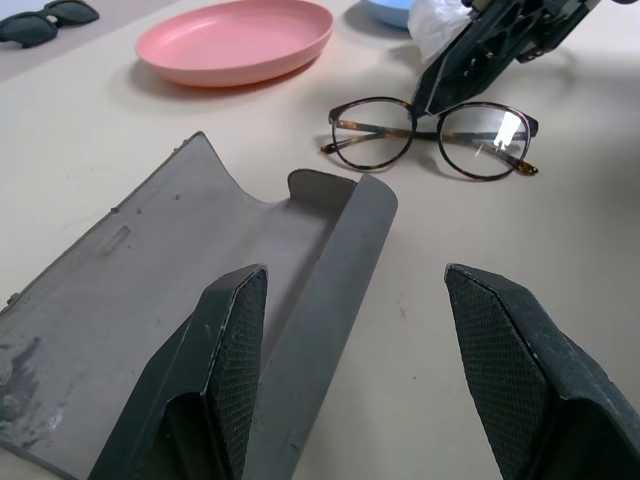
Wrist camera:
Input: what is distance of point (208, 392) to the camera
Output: 2.4 inches
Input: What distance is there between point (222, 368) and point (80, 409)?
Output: 4.6 inches
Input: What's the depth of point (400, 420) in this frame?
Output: 5.3 inches
